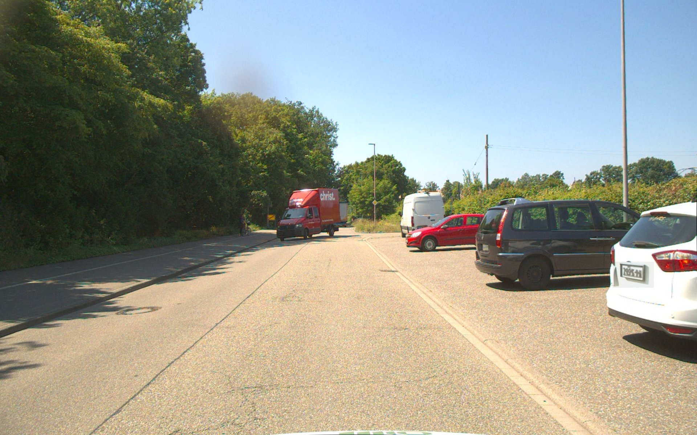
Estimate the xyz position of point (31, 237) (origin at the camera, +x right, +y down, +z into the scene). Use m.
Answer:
(-11.14, 0.76, 20.19)

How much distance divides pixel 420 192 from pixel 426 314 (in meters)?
23.7

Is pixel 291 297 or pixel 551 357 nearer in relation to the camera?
pixel 551 357

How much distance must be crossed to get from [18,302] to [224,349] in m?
6.39

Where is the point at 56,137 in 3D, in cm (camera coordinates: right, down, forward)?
(-1026, -251, 2017)

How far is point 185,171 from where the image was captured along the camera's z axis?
39.3 m

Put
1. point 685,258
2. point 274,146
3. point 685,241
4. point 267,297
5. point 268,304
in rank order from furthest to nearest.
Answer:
1. point 274,146
2. point 267,297
3. point 268,304
4. point 685,241
5. point 685,258

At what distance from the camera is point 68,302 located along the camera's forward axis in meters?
11.2

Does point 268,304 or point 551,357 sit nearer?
point 551,357

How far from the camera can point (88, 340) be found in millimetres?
7704

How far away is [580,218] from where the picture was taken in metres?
12.3

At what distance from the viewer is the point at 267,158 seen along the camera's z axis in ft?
249

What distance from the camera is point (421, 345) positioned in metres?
6.94

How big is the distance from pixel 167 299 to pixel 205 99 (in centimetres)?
3749

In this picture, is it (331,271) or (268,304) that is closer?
(268,304)

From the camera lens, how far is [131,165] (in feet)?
101

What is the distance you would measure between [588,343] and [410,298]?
15.2 feet

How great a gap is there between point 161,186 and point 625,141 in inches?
977

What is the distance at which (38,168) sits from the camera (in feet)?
70.1

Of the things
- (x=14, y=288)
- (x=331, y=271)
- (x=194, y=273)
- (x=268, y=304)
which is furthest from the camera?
(x=194, y=273)

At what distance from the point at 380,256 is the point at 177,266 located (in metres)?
7.96

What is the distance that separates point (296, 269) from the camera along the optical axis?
17.2 m

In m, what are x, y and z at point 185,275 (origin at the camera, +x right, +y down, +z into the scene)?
(-5.03, 1.76, 17.48)
